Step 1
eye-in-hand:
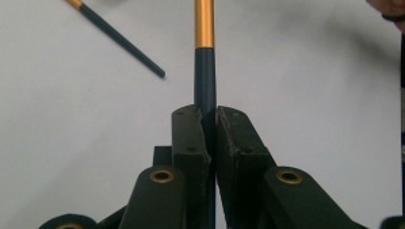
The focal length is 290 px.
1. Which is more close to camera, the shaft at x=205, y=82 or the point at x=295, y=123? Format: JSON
{"value": "shaft at x=205, y=82"}
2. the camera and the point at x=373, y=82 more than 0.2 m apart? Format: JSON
{"value": true}
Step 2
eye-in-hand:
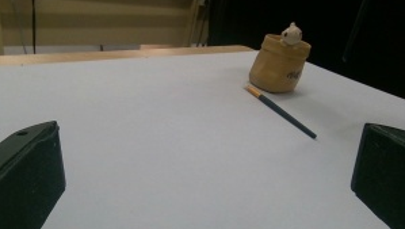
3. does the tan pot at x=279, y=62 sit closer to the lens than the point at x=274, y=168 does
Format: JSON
{"value": false}
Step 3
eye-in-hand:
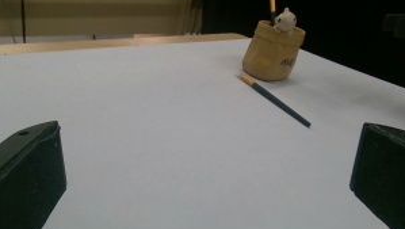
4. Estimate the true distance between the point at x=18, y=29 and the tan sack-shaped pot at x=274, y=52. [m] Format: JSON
{"value_m": 1.392}
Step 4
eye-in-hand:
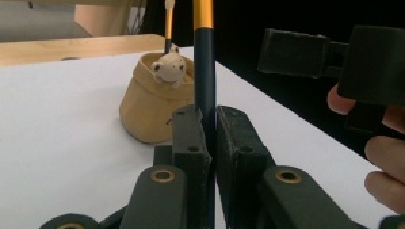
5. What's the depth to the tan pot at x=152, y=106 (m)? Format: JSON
{"value_m": 0.288}
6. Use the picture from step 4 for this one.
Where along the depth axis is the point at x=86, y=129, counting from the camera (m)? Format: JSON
{"value_m": 0.296}
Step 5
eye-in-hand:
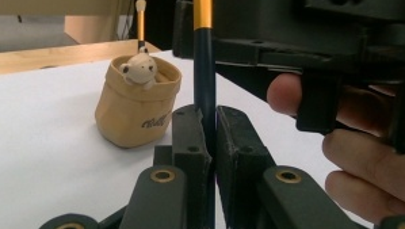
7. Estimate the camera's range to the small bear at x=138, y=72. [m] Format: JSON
{"value_m": 0.256}
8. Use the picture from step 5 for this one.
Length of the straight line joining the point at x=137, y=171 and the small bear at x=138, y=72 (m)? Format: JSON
{"value_m": 0.096}
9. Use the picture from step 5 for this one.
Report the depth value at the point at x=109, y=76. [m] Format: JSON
{"value_m": 0.280}
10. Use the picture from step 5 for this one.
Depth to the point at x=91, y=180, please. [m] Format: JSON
{"value_m": 0.252}
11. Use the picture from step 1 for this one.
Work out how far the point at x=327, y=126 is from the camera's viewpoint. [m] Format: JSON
{"value_m": 0.251}
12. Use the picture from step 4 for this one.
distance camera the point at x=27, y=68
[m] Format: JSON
{"value_m": 0.348}
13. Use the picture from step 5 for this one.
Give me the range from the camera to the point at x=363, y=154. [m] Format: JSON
{"value_m": 0.134}
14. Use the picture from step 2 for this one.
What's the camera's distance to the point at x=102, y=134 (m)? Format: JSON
{"value_m": 0.273}
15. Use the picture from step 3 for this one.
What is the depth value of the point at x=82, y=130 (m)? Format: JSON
{"value_m": 0.253}
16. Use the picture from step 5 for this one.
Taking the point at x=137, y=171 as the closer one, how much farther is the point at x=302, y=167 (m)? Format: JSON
{"value_m": 0.088}
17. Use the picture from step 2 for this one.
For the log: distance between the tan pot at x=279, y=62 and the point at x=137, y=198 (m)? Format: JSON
{"value_m": 0.326}
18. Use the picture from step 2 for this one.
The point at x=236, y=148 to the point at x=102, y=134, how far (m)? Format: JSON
{"value_m": 0.135}
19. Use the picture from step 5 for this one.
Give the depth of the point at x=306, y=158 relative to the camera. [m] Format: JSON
{"value_m": 0.391}
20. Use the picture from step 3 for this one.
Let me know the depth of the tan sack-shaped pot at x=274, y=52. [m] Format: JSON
{"value_m": 0.445}
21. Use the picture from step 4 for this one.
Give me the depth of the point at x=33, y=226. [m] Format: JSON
{"value_m": 0.196}
